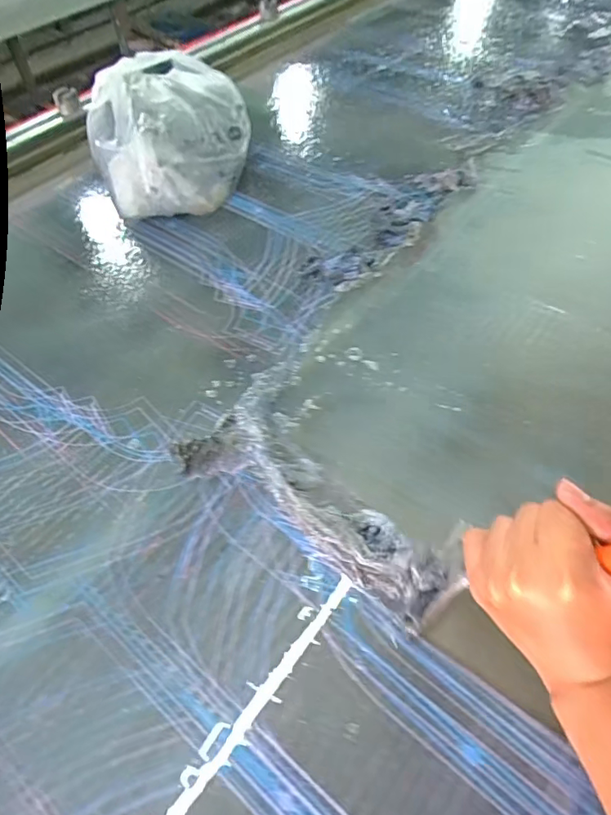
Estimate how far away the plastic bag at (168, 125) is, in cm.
72.0
